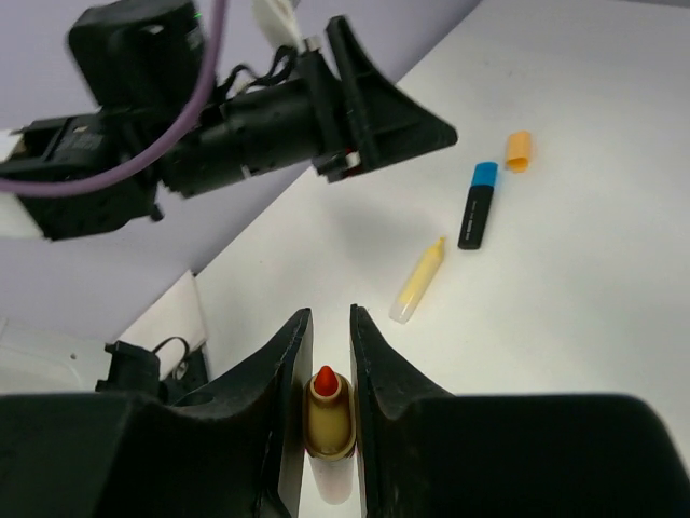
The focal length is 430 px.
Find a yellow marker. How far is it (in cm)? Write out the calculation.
Location: (417, 283)
Edges: (396, 321), (443, 237)
Size in the image = √((443 - 396)² + (321 - 237)²) = 96 px
Actual size ≈ 10.4 cm
Depth = focal length × actual size / size in the image = 430 × 10.4 / 96 = 46.6 cm
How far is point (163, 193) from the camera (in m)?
0.668
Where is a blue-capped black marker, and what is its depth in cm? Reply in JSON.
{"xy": [480, 194], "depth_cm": 45.1}
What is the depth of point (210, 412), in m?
0.063
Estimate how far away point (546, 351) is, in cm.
34.8
